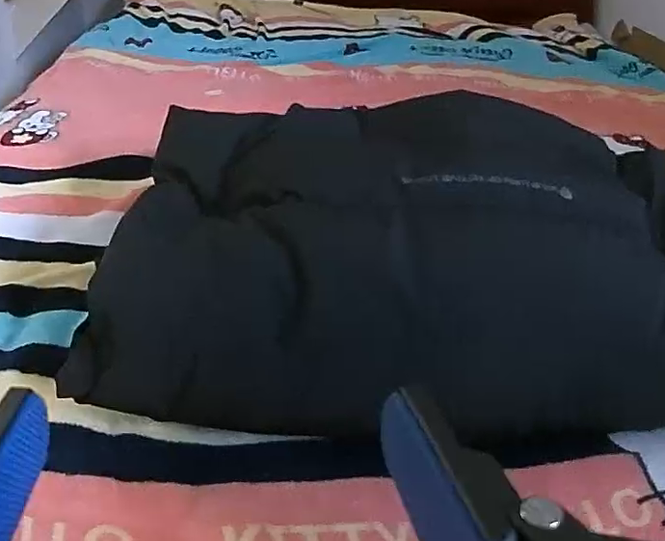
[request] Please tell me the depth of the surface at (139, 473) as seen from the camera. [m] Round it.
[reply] About 0.30 m
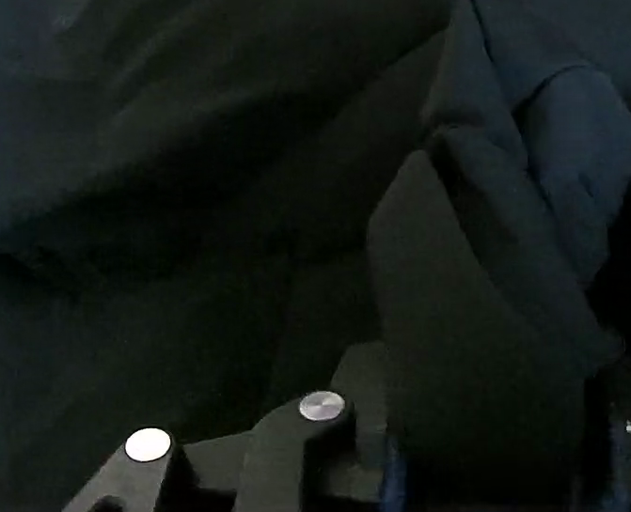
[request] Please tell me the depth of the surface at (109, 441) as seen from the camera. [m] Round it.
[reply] About 0.13 m
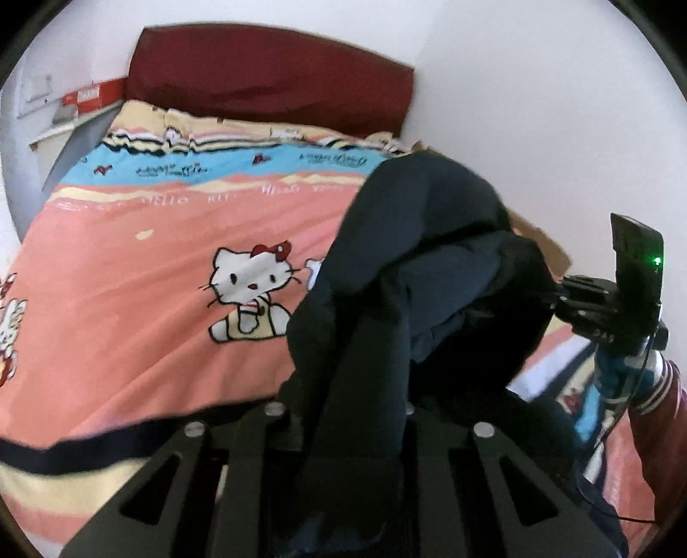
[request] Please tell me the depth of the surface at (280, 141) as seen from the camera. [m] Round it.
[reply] About 0.86 m
